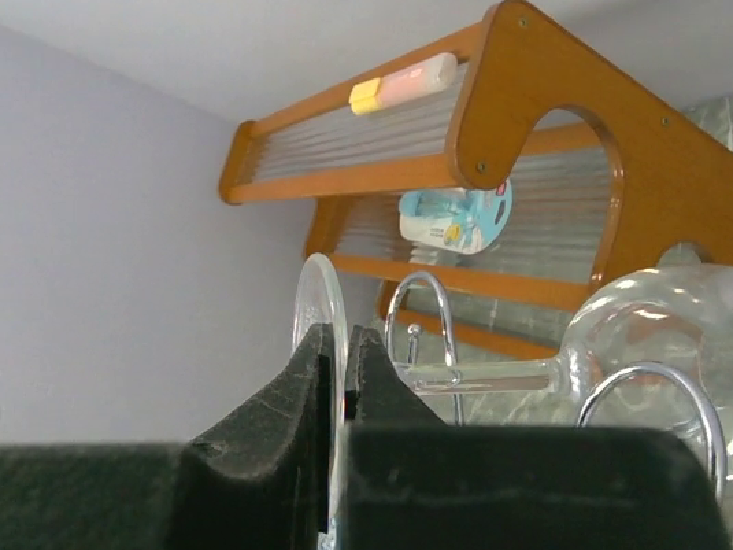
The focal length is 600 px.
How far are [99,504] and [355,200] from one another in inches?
28.97

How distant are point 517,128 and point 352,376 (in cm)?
25.8

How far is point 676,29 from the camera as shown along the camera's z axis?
1.549 ft

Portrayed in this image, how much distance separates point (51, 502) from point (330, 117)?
1.709 ft

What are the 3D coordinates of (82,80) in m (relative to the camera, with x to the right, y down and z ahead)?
(-0.371, -0.255, 0.771)

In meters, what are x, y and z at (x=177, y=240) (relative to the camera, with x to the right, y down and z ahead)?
(-0.261, -0.048, 0.821)

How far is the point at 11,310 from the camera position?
2.351 feet

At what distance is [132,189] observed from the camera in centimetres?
79.6

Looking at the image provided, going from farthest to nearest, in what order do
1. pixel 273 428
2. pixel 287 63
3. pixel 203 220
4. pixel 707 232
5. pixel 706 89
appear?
1. pixel 203 220
2. pixel 287 63
3. pixel 706 89
4. pixel 707 232
5. pixel 273 428

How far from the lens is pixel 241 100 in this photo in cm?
79.2

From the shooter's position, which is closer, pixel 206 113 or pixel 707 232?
pixel 707 232

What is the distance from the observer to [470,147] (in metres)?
0.315

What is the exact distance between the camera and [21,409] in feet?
2.344

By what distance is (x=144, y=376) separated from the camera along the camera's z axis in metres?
0.787

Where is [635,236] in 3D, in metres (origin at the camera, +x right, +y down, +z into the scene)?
(0.174, -0.025, 0.381)

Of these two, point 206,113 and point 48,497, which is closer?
point 48,497

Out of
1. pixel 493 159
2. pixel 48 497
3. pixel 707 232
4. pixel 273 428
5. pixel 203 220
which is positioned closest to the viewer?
pixel 48 497

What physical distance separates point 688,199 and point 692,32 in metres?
0.163

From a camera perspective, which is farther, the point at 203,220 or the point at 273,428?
the point at 203,220

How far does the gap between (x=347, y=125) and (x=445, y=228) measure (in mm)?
140

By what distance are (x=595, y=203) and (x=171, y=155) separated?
1.976 feet

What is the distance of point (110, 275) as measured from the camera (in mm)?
775

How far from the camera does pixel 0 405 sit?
705 millimetres
